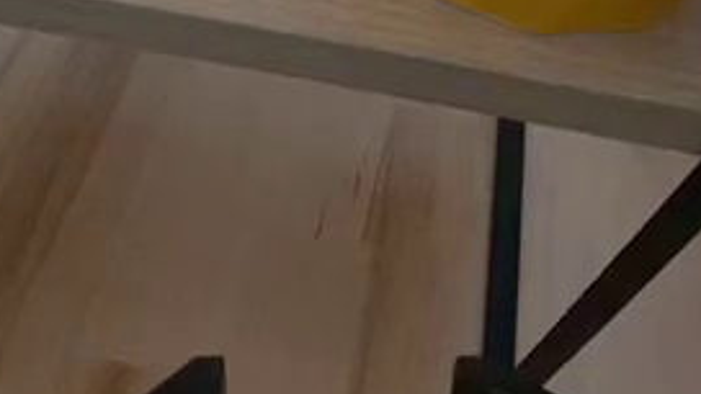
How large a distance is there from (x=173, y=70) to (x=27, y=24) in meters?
0.188

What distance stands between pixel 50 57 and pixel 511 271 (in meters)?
0.208

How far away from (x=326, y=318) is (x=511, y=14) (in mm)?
154

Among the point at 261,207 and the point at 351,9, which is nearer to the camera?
the point at 351,9

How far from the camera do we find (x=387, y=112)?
1.159 feet

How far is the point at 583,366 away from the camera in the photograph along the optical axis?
0.964 ft

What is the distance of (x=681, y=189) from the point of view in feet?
0.583

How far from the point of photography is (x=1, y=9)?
0.163m

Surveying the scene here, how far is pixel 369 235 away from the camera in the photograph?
0.315m

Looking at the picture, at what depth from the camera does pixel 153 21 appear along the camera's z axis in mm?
161

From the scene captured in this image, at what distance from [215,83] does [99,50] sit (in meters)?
0.053

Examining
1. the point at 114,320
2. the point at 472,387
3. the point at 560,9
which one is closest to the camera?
the point at 472,387

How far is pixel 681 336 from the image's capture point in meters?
0.306

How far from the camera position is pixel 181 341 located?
10.99 inches

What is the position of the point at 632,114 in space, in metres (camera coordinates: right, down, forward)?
(0.052, -0.015, 0.163)

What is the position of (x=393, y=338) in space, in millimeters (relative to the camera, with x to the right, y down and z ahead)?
(14, 50, 290)

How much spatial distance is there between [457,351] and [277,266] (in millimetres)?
71

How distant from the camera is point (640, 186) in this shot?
0.346 meters

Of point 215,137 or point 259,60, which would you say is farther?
point 215,137

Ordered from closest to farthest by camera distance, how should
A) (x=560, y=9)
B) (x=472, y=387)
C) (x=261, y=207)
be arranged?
(x=472, y=387) < (x=560, y=9) < (x=261, y=207)

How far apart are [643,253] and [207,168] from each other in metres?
0.179

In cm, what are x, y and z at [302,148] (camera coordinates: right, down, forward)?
(-2.0, -1.9, 33.6)
